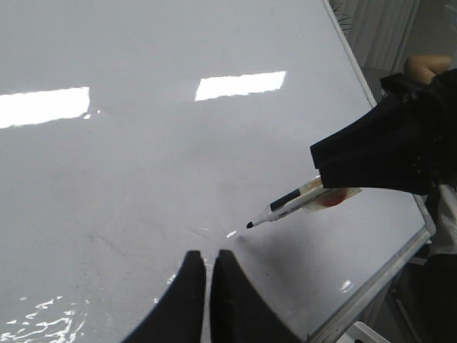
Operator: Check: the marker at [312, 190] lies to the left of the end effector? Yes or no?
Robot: No.
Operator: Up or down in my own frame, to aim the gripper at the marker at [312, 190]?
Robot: Down.
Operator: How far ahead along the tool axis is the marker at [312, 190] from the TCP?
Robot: 7 inches.
